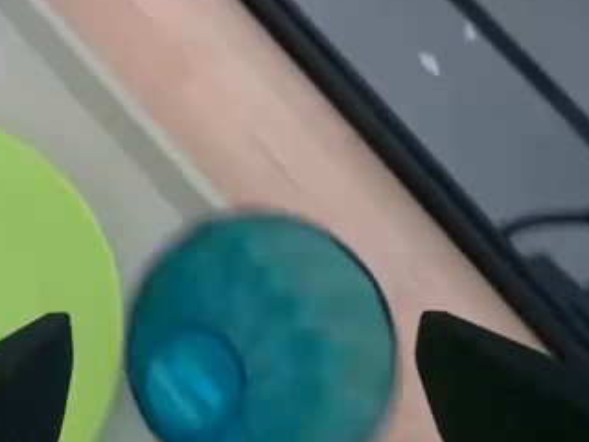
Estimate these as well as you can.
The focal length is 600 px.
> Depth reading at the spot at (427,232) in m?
Around 0.41 m.
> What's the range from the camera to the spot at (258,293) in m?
About 0.20 m from the camera.
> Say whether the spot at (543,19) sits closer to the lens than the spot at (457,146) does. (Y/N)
N
